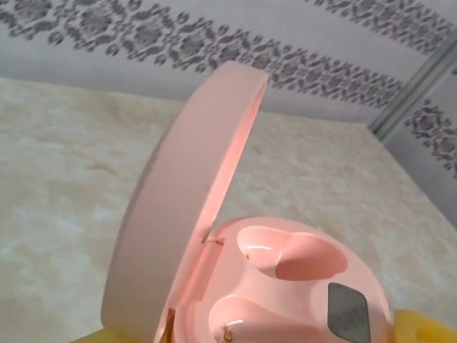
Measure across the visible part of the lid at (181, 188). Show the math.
Physical span ≈ 4.8 cm
Opposite edges: (121, 332), (233, 64)
Apparent span = √((233 − 121)² + (332 − 64)²) = 290 px
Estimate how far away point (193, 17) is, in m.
0.527
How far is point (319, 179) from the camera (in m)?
0.654
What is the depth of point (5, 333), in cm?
28.0
